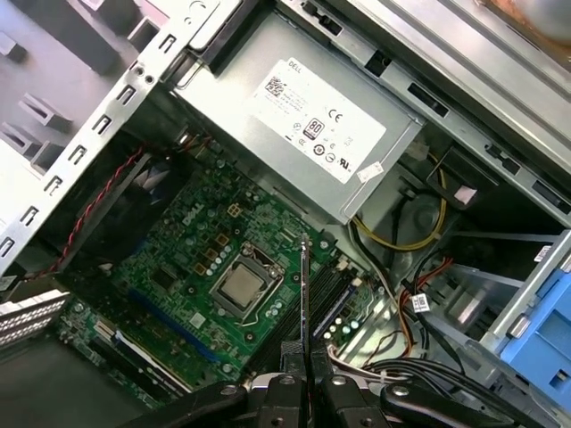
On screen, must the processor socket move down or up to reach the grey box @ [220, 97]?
up
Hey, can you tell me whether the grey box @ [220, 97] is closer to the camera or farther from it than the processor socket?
closer
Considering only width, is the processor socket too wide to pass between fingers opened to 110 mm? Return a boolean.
false
